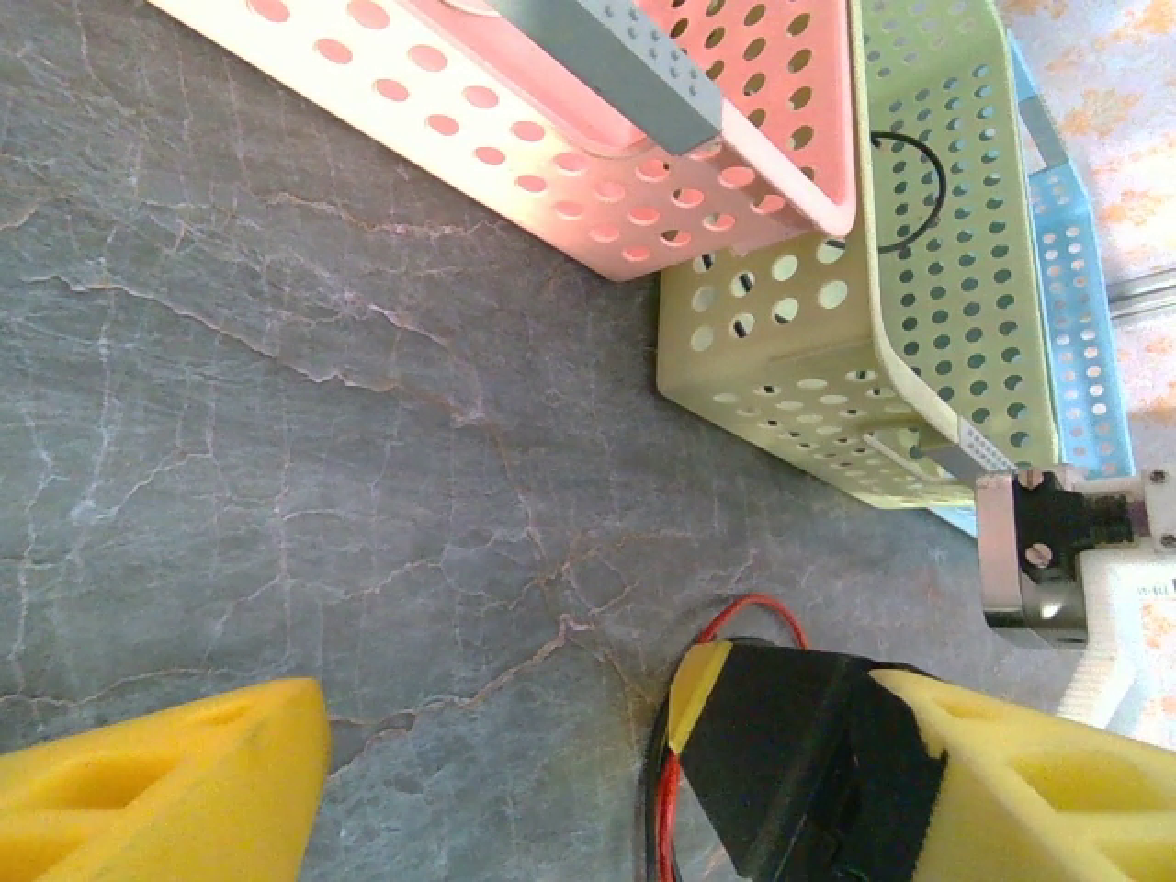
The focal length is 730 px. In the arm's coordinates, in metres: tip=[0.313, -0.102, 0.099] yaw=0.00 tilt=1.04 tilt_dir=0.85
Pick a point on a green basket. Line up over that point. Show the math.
Green basket: at (809, 368)
Where the gripper would land: (284, 680)
Offset right in the picture ≈ 0.121 m
Offset up in the picture ≈ 0.084 m
Picture right, in the arm's axes = (cos(yaw), sin(yaw)) = (cos(0.00), sin(0.00)) = (1.000, 0.000)
Picture up, in the arm's axes = (-sin(yaw), cos(yaw)) = (0.000, 1.000)
Move = offset right * picture right + offset up * picture up = 0.121 * (1.000, 0.000) + 0.084 * (0.000, 1.000) = (0.121, 0.084) m
New position = tip + move = (0.313, -0.102) + (0.121, 0.084) = (0.434, -0.018) m
Length of the move = sqrt(0.121^2 + 0.084^2) = 0.147 m
Lined up before the move (within 0.02 m)? 0.147 >= 0.02, so no
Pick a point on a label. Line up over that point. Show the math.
Label: at (974, 447)
Where the gripper would land: (284, 680)
Offset right in the picture ≈ 0.187 m
Offset up in the picture ≈ 0.067 m
Picture right, in the arm's axes = (cos(yaw), sin(yaw)) = (cos(0.00), sin(0.00)) = (1.000, 0.000)
Picture up, in the arm's axes = (-sin(yaw), cos(yaw)) = (0.000, 1.000)
Move = offset right * picture right + offset up * picture up = 0.187 * (1.000, 0.000) + 0.067 * (0.000, 1.000) = (0.187, 0.067) m
New position = tip + move = (0.313, -0.102) + (0.187, 0.067) = (0.500, -0.035) m
Length of the move = sqrt(0.187^2 + 0.067^2) = 0.199 m
Lined up before the move (within 0.02 m)? 0.199 >= 0.02, so no
